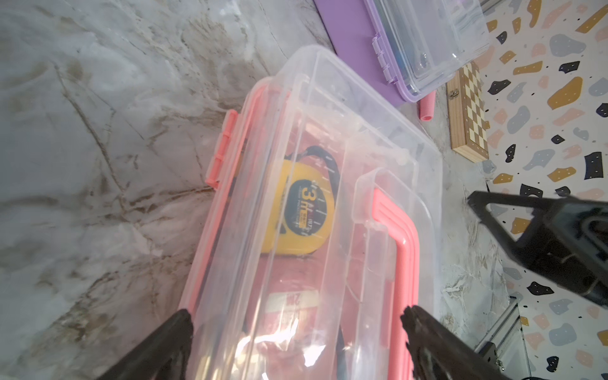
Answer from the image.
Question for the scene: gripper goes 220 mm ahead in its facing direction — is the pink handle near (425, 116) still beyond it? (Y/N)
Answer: Y
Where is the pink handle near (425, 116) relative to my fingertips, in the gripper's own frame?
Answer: It's 9.3 in right, 1.4 in up and 14.3 in forward.
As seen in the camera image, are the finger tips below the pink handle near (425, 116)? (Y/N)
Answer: Y.
